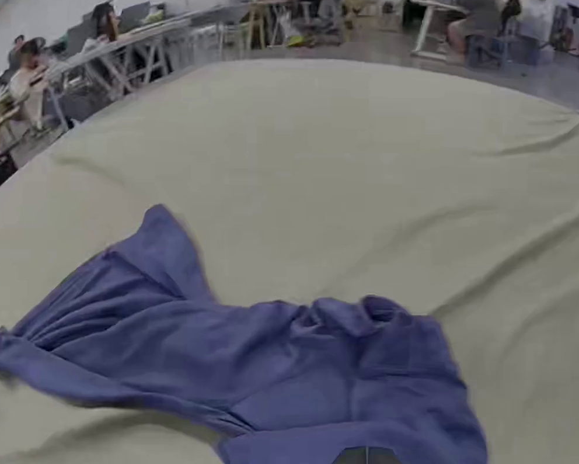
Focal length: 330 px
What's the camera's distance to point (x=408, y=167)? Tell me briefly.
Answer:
From the viewpoint of this photo, point (x=408, y=167) is 19.8 in away.
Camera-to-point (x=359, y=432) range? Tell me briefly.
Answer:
In camera coordinates, point (x=359, y=432) has a depth of 5.9 in.
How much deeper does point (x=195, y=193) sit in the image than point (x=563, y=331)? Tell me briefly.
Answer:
The range offset of point (x=195, y=193) beyond point (x=563, y=331) is 10.7 in.
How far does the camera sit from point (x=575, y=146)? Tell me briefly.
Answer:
Looking through the camera, point (x=575, y=146) is about 22.7 in away.
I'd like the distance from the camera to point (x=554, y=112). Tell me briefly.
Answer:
From the lens, point (x=554, y=112) is about 30.1 in away.
